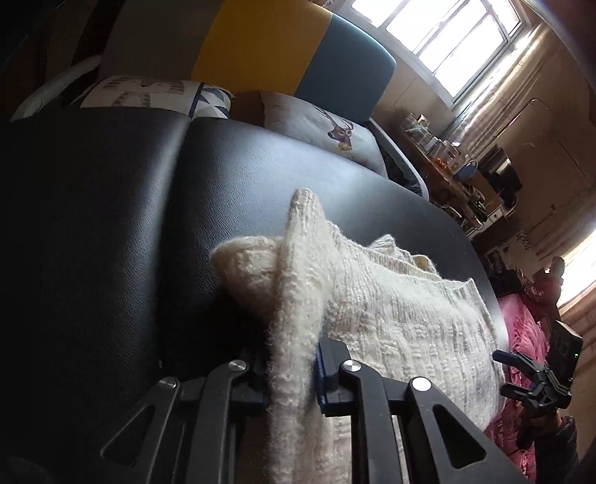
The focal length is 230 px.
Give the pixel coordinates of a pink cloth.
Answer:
[522,328]

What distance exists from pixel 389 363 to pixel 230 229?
0.587ft

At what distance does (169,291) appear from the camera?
14.4cm

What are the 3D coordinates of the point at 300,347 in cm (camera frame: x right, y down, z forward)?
(0.1, 4.1, 8.3)

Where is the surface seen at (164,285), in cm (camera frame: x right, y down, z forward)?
(-9.7, 3.1, 14.5)

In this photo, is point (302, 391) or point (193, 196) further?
point (193, 196)

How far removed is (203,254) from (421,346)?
0.21 meters

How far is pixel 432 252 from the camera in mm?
396

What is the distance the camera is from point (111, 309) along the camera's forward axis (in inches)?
4.40

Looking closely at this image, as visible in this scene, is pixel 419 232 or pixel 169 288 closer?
pixel 169 288

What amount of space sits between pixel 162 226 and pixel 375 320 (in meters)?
0.20

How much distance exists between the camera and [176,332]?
13.0cm

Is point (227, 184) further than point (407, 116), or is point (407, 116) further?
point (407, 116)

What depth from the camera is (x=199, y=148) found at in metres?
0.24

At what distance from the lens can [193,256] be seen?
0.17 m

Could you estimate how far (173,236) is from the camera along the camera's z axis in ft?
0.55

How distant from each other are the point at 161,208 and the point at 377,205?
32.1cm

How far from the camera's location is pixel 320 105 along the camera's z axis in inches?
31.30
